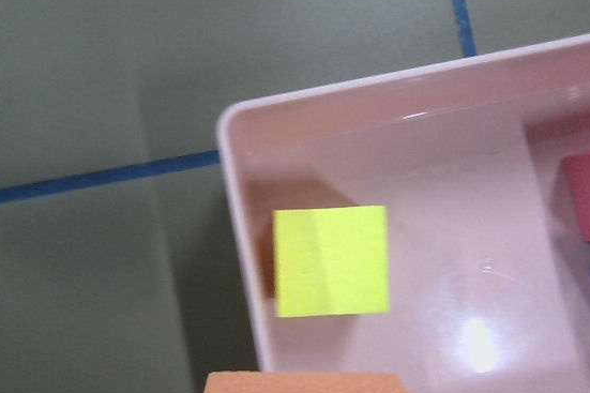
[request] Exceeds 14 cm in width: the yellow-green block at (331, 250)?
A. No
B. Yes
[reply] A.
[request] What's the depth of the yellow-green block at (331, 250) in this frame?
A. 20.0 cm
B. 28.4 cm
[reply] B.
